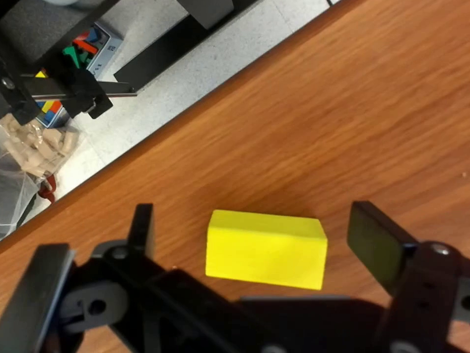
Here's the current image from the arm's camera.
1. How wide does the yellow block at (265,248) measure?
0.039 m
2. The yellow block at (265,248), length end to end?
0.064 m
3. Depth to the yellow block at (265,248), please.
0.198 m
